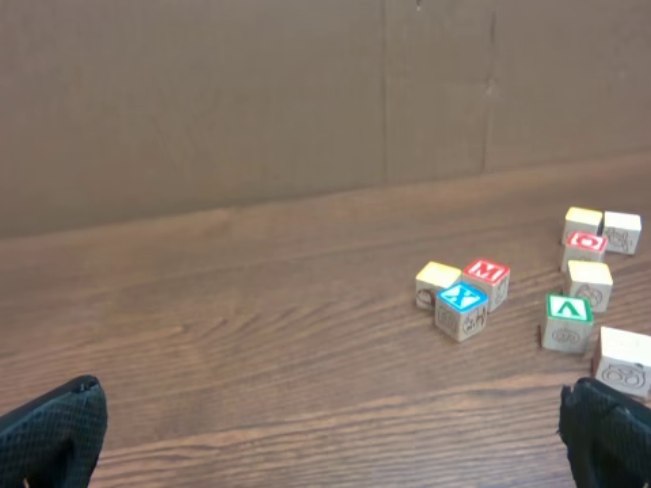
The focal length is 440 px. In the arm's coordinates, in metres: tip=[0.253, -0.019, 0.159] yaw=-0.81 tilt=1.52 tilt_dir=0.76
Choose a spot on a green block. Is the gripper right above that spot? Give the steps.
Green block: pixel (564, 323)
Where the gripper would land: below the image
Error right in the image ~ 0.160 m
Error up in the image ~ 0.181 m
Image right, in the arm's axes = (cos(yaw), sin(yaw)) = (cos(-0.81), sin(-0.81)) = (0.689, -0.724)
Image up, in the arm's axes = (-sin(yaw), cos(yaw)) = (0.724, 0.689)
Move = error right * image right + error up * image up = 0.160 * (0.689, -0.724) + 0.181 * (0.724, 0.689) = (0.241, 0.009) m
New position = tip + move = (0.253, -0.019) + (0.241, 0.009) = (0.494, -0.010) m
Length of the move = sqrt(0.241**2 + 0.009**2) = 0.241 m
Lined up (within 0.02 m)? 0.241 >= 0.02, so no
